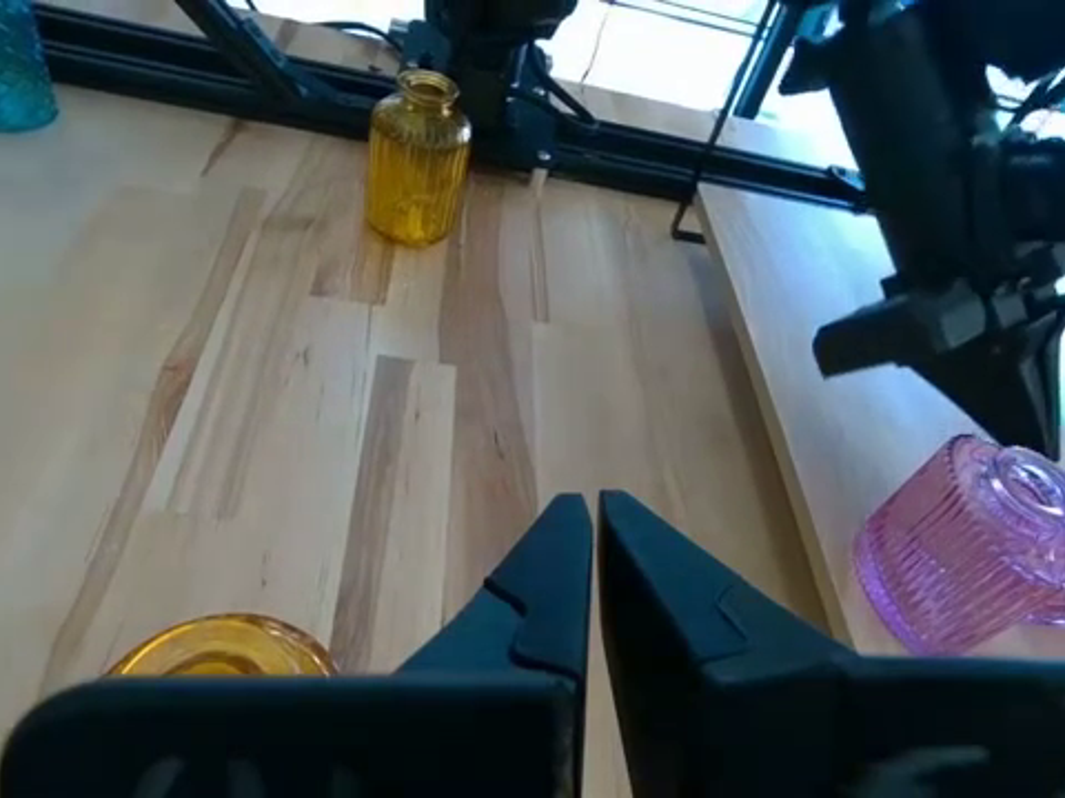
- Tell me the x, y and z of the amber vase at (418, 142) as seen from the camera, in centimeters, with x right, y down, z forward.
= (-6.2, -15.0, 42.1)
